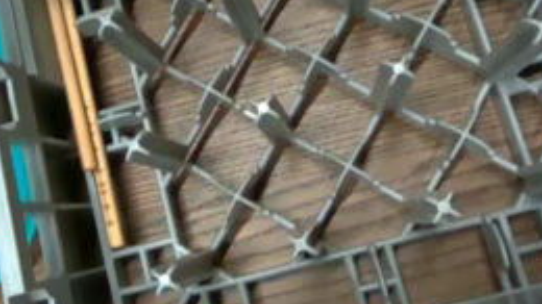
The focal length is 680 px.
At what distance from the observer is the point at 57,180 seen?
31.3 cm

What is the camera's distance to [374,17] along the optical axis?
0.341 m

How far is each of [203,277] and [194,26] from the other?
131 millimetres

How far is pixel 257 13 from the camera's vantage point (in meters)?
0.338

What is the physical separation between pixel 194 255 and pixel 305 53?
0.114 meters

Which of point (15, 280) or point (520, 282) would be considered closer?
point (15, 280)

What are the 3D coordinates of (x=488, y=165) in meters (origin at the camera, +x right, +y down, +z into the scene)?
(0.101, 0.006, 0.330)

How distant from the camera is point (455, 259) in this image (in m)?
0.329

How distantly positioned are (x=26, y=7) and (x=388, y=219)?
0.672ft

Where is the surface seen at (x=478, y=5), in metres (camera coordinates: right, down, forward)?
(0.100, -0.072, 0.339)

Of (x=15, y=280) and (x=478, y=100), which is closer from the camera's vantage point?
(x=15, y=280)

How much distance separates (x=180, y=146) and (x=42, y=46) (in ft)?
0.283

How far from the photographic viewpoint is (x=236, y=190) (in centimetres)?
34.5

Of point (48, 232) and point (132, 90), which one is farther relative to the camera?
point (132, 90)

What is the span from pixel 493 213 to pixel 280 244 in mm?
99

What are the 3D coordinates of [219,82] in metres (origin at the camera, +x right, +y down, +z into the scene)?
(-0.027, -0.036, 0.348)

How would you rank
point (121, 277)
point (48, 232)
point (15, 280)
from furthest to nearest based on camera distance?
point (121, 277) > point (48, 232) > point (15, 280)

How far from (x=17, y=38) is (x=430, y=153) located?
203 mm

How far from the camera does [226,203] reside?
1.125 ft

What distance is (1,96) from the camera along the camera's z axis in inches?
11.10

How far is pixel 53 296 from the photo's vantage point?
275 mm

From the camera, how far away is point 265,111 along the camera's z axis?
1.088 ft

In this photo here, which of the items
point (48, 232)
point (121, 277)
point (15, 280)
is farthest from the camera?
point (121, 277)
